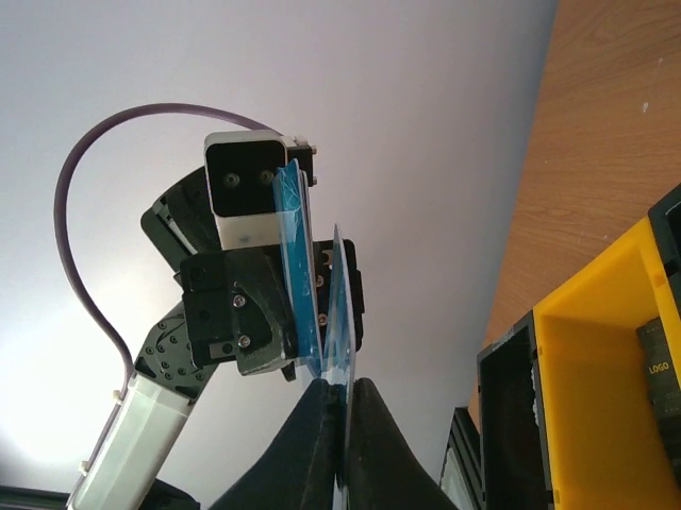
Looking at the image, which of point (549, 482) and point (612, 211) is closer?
point (549, 482)

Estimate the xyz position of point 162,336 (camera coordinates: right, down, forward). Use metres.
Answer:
(-0.133, 0.062, 0.309)

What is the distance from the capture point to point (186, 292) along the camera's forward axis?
228 millimetres

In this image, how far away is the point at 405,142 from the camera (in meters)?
0.626

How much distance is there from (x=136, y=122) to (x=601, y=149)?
0.590 meters

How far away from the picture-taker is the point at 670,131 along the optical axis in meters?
0.296

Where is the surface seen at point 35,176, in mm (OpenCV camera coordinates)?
(-467, -117, 631)

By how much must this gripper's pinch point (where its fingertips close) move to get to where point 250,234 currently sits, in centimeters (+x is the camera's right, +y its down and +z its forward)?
(-5.2, -4.3, 13.8)

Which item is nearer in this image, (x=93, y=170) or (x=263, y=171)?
(x=263, y=171)

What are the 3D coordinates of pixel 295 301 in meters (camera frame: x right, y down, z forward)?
(-0.018, 0.020, 0.172)

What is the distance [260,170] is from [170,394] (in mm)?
207

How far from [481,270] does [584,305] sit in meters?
0.402

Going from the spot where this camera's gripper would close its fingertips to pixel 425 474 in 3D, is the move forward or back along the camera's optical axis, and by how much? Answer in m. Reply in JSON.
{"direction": "back", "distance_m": 0.041}

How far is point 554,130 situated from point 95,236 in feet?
2.169

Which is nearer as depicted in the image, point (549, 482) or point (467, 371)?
point (549, 482)

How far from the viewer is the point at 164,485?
44.8 centimetres

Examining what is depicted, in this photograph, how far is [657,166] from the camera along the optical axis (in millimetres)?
306

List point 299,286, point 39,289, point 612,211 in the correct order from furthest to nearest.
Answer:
point 39,289, point 612,211, point 299,286

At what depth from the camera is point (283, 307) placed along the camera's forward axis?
0.174 metres

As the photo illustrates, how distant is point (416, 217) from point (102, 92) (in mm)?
504

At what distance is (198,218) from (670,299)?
10.64 inches

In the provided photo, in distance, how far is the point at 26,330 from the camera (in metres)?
0.689

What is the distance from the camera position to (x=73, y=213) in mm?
636

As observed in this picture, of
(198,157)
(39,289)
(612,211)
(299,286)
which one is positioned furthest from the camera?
(39,289)

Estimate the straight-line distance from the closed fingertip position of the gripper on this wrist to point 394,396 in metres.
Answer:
0.674

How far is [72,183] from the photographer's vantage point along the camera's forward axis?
62.3 centimetres

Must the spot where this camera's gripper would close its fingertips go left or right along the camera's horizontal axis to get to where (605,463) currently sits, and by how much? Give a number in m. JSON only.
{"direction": "right", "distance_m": 0.158}
